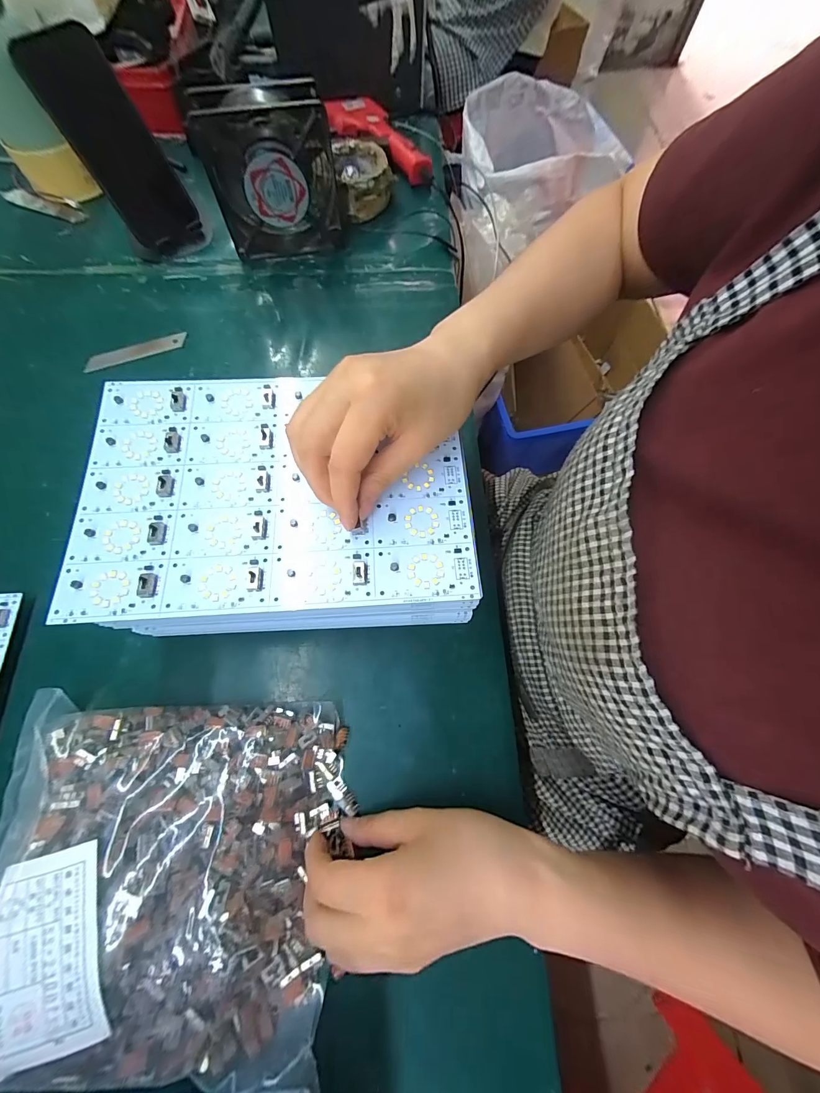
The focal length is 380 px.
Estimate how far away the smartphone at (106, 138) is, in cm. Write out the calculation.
Edge pixels: (41, 30), (174, 253)
Real size parallel to the image plane ≈ 26.0 cm
Apparent size = √((174 − 41)² + (253 − 30)²) = 260 px
Distance from the camera = focal length × real size / apparent size = 380 × 26.0 / 260 = 38.0 cm
